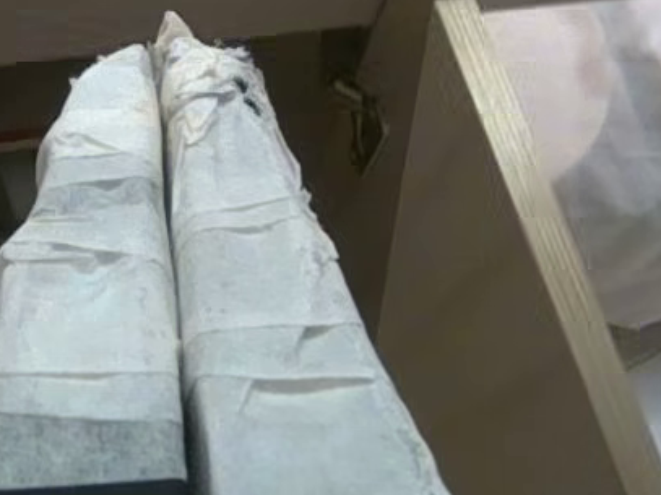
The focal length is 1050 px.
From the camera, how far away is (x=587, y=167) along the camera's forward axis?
0.834m

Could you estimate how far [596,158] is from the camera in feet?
2.737

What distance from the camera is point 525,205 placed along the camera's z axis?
36.7cm

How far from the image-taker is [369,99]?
465 millimetres

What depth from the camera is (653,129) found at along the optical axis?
839 mm

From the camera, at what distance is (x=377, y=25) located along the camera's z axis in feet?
1.418

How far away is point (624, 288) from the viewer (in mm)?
979

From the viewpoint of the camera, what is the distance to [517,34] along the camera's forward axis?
2.701 ft

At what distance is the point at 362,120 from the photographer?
479mm
